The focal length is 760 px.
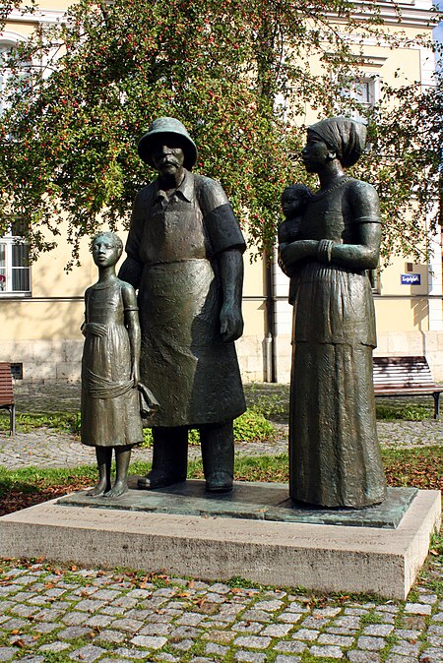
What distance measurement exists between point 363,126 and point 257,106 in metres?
6.20

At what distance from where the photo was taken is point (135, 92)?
9461 millimetres

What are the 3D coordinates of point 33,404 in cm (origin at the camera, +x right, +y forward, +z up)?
(-351, 1421, -137)

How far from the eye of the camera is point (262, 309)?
1925cm

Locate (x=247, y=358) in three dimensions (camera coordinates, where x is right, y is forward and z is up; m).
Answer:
(0.65, 18.94, -0.68)

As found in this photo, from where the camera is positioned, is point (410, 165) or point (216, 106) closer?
point (216, 106)

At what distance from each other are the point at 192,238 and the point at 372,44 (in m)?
16.6

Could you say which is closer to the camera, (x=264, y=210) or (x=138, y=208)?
(x=138, y=208)

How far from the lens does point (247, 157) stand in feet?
32.1

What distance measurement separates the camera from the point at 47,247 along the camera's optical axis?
1115cm

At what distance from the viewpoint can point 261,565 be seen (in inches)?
151

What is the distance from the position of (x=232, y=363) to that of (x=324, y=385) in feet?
2.42

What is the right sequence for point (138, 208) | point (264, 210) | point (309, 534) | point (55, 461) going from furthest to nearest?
point (264, 210) > point (55, 461) > point (138, 208) > point (309, 534)

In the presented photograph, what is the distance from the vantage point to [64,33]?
32.8ft

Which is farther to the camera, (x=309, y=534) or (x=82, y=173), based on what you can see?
(x=82, y=173)

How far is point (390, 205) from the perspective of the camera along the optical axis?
1171cm

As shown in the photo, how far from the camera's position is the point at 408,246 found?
12469 mm

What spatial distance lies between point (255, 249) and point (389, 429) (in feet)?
30.1

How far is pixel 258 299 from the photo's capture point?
756 inches

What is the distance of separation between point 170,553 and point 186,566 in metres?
0.11

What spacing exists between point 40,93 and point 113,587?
7641 millimetres

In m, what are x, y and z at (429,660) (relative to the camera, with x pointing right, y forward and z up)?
(0.82, 3.01, -1.30)

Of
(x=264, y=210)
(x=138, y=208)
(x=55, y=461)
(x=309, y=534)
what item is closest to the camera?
(x=309, y=534)
